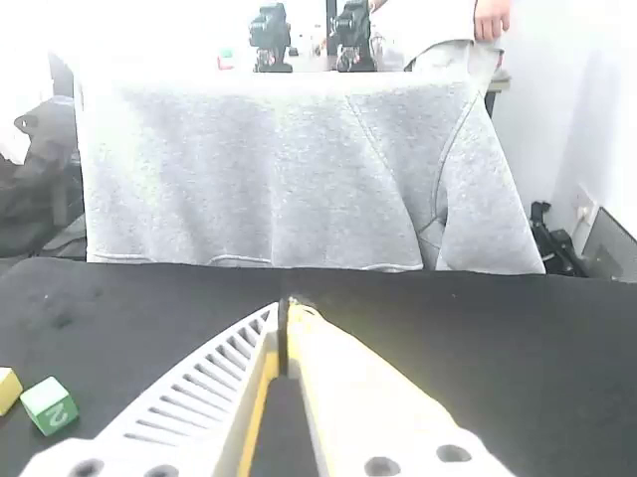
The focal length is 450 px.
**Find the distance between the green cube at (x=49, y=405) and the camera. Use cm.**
34.2 centimetres

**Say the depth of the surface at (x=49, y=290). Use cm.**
53.5 centimetres

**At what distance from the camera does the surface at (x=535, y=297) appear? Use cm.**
48.6 centimetres

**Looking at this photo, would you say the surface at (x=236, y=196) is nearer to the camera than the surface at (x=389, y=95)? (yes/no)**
no

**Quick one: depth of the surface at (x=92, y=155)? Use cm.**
57.7 centimetres

